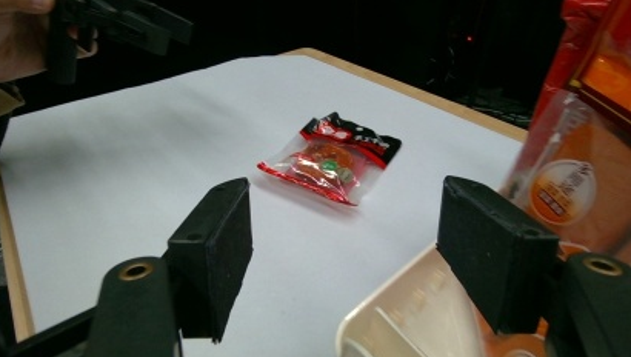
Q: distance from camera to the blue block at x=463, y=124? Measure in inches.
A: I can't spot any blue block.
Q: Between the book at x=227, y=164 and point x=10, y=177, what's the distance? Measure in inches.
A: I don't see a book.
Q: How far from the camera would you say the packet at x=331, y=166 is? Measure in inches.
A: The packet at x=331, y=166 sits about 13.6 in away.
